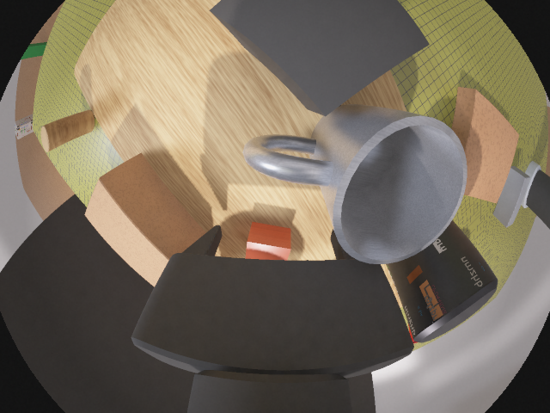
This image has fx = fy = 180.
Only counting the approach direction, the surface at x=71, y=164 is forward of the fingertip plane by 2.4 cm.
The left/right displacement of the surface at x=71, y=164 relative to the tool tip is 28.3 cm left.
Relative to my fingers, the surface at x=181, y=179 is on my left.
The distance separating the box located at x=470, y=150 from the fingertips is 18.4 cm.
Distance from the fingertips to the can located at x=443, y=284: 12.6 cm.
The gap from the gripper tips to the mug located at x=383, y=186 is around 9.0 cm.
To be in line with the block located at x=268, y=242, the fingertips should slide 0.6 cm left.
